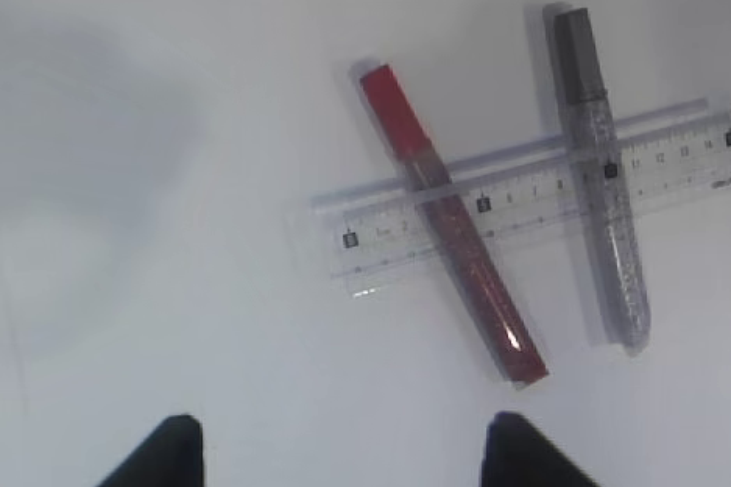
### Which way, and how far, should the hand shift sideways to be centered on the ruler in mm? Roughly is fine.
right 128mm

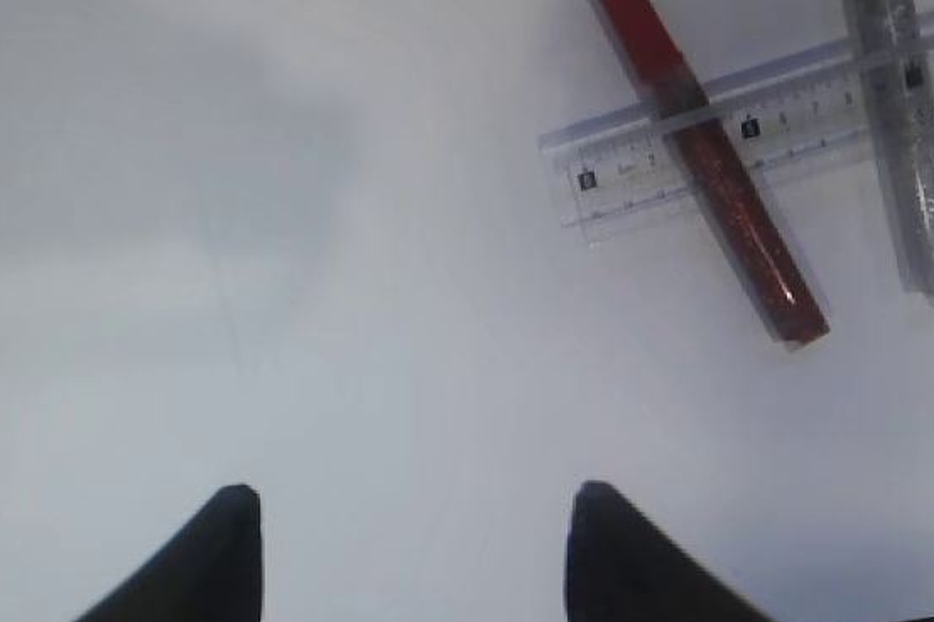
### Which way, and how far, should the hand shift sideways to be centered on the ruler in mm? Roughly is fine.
right 115mm

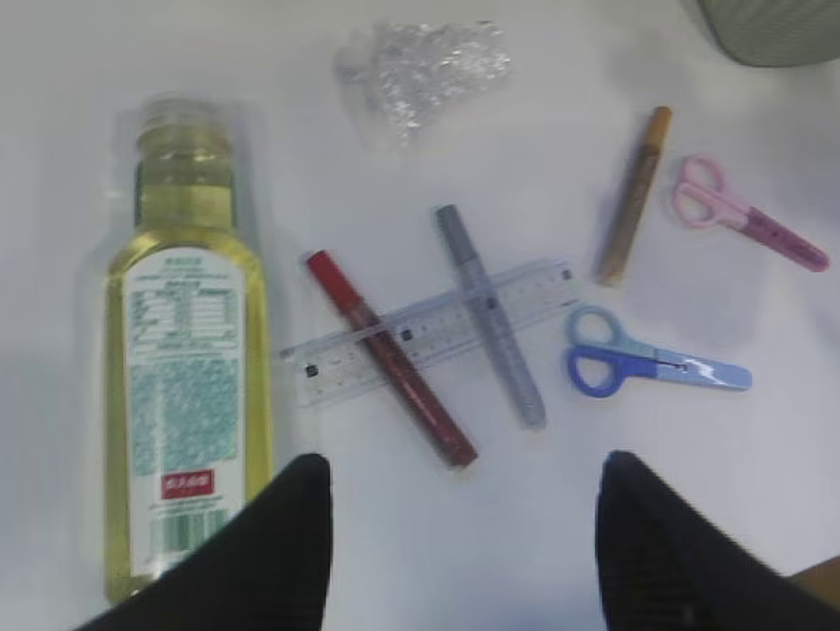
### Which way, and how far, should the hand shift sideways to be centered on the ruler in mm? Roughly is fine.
left 15mm

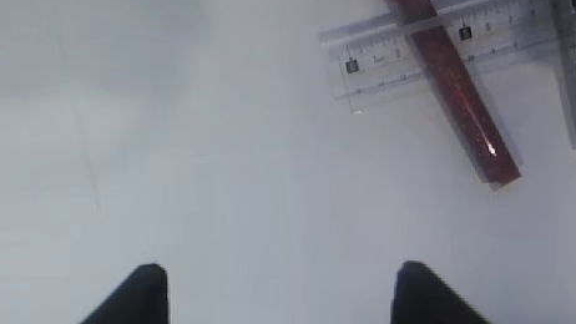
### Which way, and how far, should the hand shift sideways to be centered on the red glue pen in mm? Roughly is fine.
right 88mm

